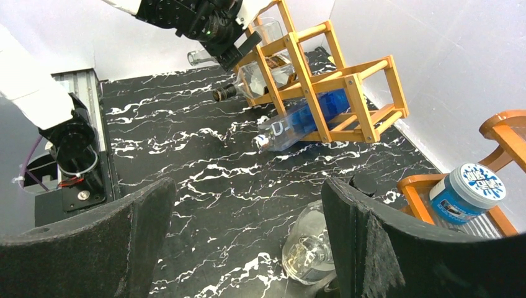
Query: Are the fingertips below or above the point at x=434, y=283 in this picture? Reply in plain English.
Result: In the picture, the fingertips are above the point at x=434, y=283.
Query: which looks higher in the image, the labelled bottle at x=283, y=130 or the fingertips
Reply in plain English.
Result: In the image, the labelled bottle at x=283, y=130 appears higher than the fingertips.
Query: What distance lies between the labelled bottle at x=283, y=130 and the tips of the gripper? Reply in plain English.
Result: The gap from the gripper tips to the labelled bottle at x=283, y=130 is around 41.3 cm.
